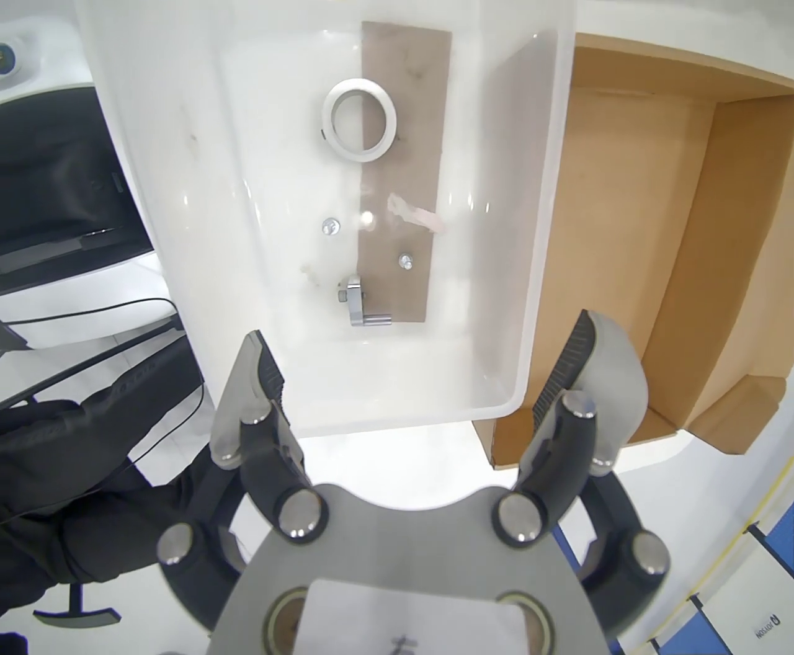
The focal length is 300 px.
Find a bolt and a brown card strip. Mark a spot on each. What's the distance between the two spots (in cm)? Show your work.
Bolt: at (329, 226), depth: about 23.0 cm
Brown card strip: at (406, 60), depth: about 19.3 cm
Difference across the image: about 11.7 cm
Depth difference = 23.0 - 19.3 = 3.7 cm
Straight-line distance = sqrt(difference across the image^2 + depth difference^2) = sqrt(11.7^2 + 3.7^2) = 12.3 cm
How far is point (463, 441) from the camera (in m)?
0.351
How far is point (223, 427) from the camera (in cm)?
8.5
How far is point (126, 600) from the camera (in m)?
1.443
